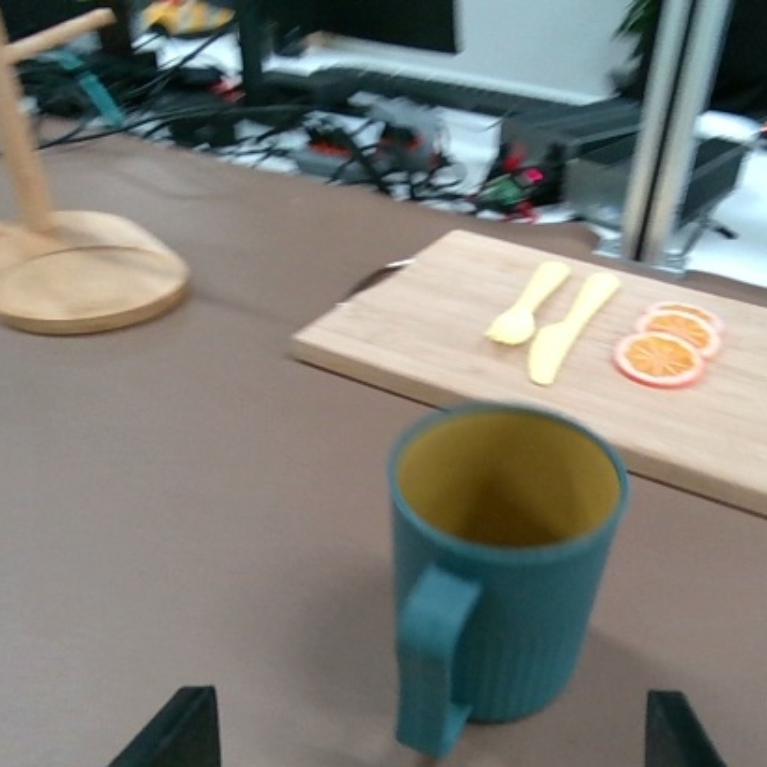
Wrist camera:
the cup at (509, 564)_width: 7.2 cm
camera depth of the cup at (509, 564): 22.1 cm
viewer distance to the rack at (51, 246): 56.6 cm
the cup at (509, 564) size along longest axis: 12.1 cm
